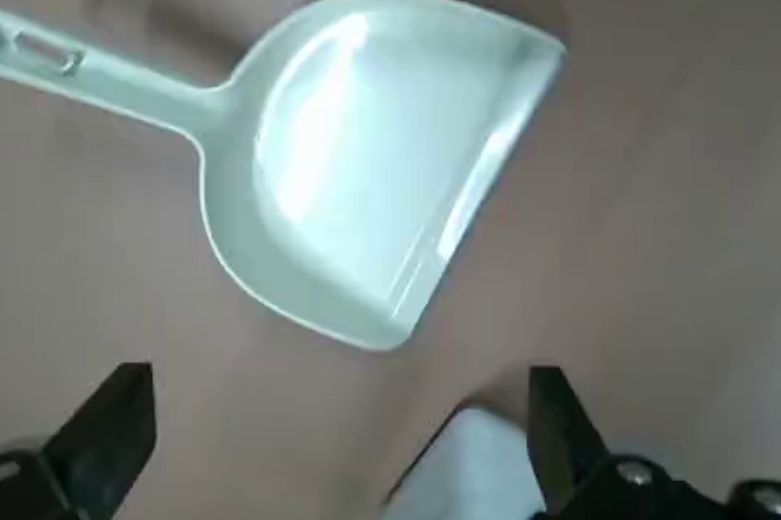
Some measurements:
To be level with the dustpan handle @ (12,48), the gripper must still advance 18.6 centimetres.
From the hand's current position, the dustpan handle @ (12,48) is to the left.
